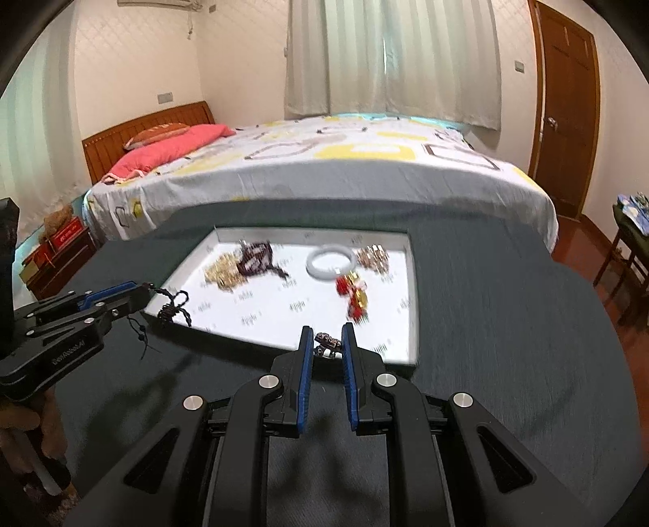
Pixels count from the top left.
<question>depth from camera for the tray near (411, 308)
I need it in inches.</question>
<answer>about 10 inches</answer>
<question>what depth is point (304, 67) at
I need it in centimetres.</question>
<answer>about 142 centimetres</answer>
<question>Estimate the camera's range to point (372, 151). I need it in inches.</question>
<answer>about 23 inches</answer>
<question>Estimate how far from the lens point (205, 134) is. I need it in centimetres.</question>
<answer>about 132 centimetres</answer>
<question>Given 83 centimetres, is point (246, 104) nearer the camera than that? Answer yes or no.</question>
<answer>no</answer>
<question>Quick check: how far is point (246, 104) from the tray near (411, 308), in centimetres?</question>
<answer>about 230 centimetres</answer>
